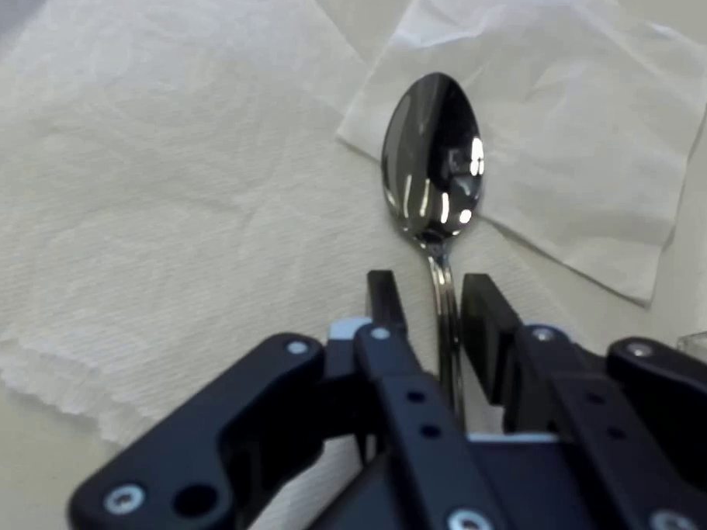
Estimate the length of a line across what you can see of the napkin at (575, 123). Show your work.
Actual span ≈ 12.4 cm
Opposite edges: (396, 29), (683, 180)
Apparent span = √((683 − 396)² + (180 − 29)²) = 324 px
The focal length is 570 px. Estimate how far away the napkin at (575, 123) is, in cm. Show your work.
Depth = focal length × actual span / apparent span = 570 × 12.4 / 324 = 21.8 cm
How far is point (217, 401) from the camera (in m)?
0.102
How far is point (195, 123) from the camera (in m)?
0.185
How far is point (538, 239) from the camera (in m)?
0.198
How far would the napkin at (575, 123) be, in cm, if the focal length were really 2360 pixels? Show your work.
Depth = focal length × actual span / apparent span = 2360 × 12.4 / 324 = 90.3 cm
